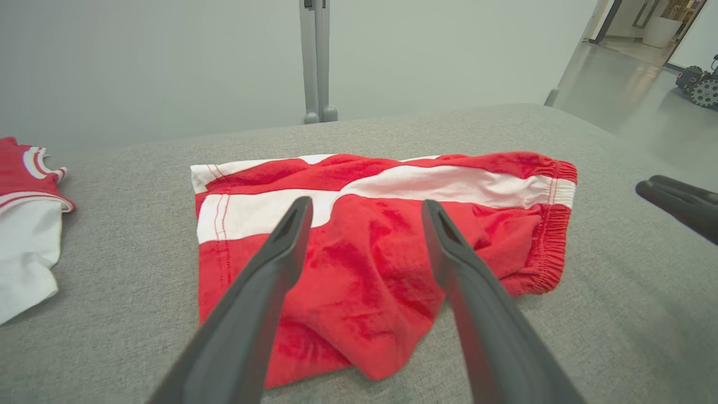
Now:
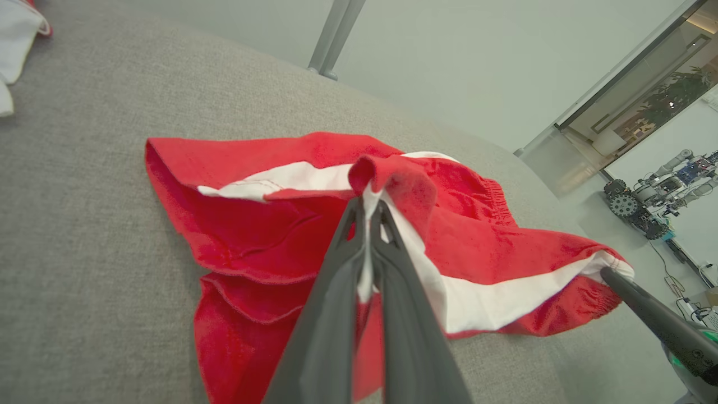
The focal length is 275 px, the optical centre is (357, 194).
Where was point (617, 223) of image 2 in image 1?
[709, 115]
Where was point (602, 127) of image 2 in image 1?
[645, 19]
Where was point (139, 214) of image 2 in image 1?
[166, 336]
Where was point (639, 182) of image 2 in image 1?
[716, 59]
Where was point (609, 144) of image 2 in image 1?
[662, 33]
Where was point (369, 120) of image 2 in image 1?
[360, 150]
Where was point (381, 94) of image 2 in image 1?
[383, 104]
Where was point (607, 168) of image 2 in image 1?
[671, 60]
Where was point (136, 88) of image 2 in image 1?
[146, 223]
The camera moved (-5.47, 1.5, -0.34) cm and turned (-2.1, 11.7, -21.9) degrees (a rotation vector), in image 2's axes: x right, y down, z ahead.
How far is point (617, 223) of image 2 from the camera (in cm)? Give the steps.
In image 1: (709, 115)
Lens distortion: too large to triangulate
Depth ~ 232.9 cm
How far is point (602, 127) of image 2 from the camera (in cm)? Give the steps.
In image 1: (645, 19)
Lens distortion: too large to triangulate
Depth ~ 356.9 cm
